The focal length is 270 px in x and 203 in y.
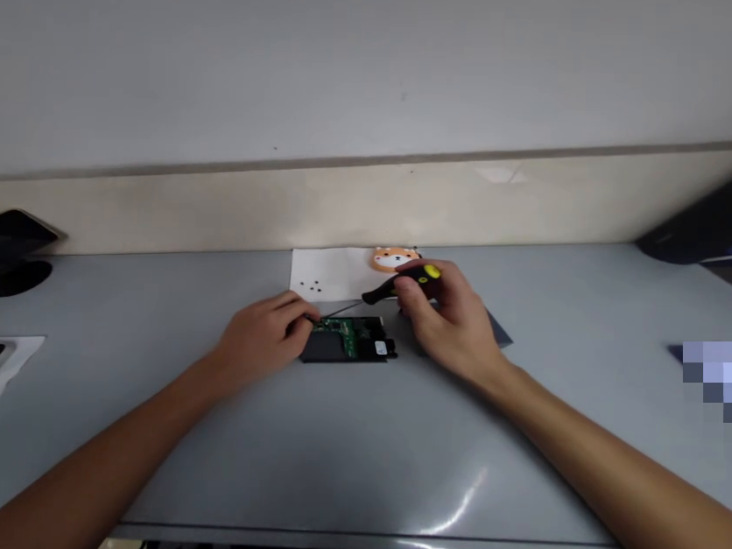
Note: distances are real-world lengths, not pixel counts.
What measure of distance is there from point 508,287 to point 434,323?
0.840 ft

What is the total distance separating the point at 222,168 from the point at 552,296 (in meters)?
0.506

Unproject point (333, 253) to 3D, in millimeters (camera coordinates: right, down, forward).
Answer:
(-54, -44, 432)

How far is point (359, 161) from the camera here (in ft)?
1.026

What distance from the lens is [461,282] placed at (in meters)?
0.261

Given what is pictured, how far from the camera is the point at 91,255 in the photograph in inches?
14.33

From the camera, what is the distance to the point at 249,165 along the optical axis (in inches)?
11.58

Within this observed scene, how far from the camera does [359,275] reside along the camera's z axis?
405 millimetres

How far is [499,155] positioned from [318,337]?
0.345 metres

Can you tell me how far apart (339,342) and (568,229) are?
406mm

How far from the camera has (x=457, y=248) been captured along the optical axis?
46.7 cm

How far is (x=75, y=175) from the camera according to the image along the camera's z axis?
0.837ft

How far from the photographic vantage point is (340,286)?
1.274 feet

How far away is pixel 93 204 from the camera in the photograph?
11.32 inches

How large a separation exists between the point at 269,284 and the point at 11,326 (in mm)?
367

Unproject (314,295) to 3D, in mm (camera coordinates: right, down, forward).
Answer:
(-72, 39, 375)

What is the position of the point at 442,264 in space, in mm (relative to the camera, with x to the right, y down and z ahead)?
(64, -12, 266)

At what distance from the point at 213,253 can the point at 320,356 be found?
0.262 metres
